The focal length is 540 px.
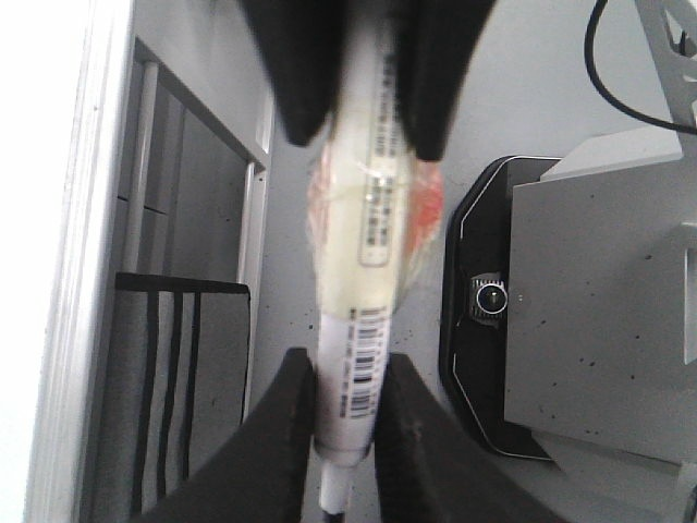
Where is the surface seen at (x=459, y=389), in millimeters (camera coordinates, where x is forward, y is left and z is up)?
(938, -191, -261)

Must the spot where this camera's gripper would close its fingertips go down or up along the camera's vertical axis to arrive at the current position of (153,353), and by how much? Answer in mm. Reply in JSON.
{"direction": "down", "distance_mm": 48}

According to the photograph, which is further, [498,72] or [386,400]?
[498,72]

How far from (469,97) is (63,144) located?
963 mm

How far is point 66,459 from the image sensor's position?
238mm

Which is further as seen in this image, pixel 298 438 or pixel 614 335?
pixel 614 335

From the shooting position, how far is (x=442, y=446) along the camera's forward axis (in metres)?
0.079

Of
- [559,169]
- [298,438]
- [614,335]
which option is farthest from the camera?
[559,169]

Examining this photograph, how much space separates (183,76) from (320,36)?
369 mm

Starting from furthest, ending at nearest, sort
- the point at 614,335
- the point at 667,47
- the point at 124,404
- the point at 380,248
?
the point at 614,335 > the point at 667,47 > the point at 124,404 > the point at 380,248

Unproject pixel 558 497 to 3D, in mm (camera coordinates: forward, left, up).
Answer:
(1021, -393, -485)

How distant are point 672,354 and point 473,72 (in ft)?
2.460

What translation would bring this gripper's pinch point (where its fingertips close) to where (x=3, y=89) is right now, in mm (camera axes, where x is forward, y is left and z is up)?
(111, 145, 96)

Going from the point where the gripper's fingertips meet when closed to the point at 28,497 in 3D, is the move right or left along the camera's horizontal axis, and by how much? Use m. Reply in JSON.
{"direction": "left", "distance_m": 0.135}

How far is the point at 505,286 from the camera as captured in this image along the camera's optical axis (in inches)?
34.05

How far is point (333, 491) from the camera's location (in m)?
0.115

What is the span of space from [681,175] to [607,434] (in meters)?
0.284

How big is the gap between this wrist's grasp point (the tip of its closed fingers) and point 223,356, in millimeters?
448

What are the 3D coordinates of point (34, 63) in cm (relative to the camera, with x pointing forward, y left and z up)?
(23.6, 13.7, 7.6)

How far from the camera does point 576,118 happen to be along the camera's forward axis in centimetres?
107.5

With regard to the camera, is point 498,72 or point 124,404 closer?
point 124,404

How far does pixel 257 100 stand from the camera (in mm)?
646

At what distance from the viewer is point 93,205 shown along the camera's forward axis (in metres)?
0.249

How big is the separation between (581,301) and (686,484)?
0.232m

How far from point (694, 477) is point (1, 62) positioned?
567 mm

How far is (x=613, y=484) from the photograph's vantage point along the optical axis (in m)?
0.698

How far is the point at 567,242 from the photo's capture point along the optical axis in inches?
26.98
